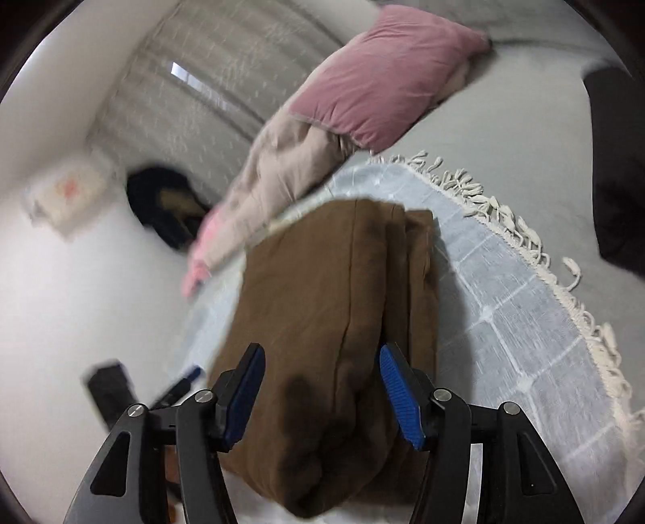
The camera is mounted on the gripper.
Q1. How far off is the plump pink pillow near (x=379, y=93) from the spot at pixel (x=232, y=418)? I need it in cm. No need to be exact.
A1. 70 centimeters

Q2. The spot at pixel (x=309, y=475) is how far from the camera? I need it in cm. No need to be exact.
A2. 10 centimeters

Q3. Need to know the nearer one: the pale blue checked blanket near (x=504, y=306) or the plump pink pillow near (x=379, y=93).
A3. The pale blue checked blanket

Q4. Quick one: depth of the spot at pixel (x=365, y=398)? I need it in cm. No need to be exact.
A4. 13 centimeters

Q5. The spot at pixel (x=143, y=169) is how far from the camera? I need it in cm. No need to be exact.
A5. 173 centimeters

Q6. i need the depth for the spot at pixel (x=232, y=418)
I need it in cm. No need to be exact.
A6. 7 centimeters

